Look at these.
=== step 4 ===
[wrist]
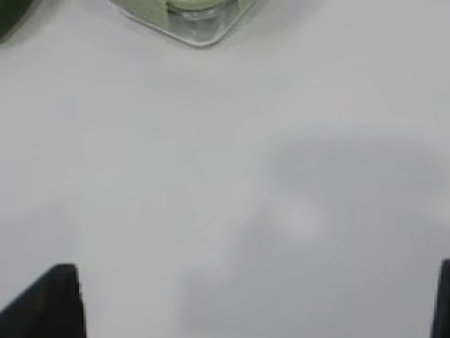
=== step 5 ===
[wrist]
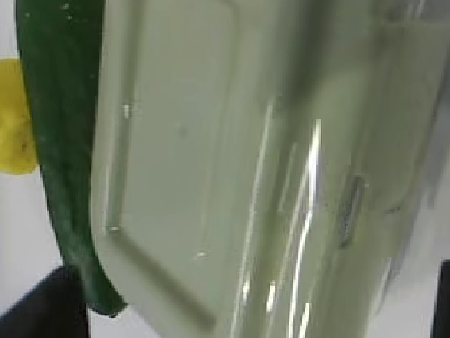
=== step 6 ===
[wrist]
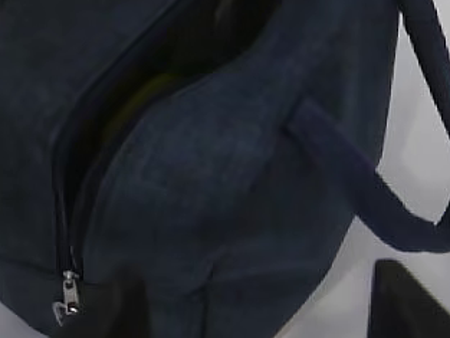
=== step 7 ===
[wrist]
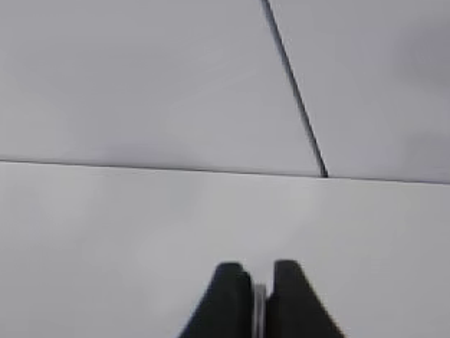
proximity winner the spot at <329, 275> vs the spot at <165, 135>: The spot at <329, 275>
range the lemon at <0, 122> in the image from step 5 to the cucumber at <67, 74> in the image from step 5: 7.8cm
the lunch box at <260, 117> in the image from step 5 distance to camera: 15.3cm
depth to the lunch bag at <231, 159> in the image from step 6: 22.9cm
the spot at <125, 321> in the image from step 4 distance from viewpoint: 35.8cm
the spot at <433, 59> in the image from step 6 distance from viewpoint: 32.0cm
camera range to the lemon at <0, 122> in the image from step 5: 34.3cm
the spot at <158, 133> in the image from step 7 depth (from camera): 42.8cm
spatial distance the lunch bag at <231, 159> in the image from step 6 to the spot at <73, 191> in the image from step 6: 6.5cm
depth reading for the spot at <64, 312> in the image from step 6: 31.7cm
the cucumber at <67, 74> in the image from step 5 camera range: 28.1cm
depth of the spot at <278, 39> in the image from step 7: 33.4cm
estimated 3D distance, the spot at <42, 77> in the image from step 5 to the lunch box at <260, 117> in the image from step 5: 15.7cm
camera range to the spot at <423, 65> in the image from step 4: 43.8cm
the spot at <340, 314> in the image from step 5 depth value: 16.2cm
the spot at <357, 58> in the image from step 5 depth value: 13.5cm
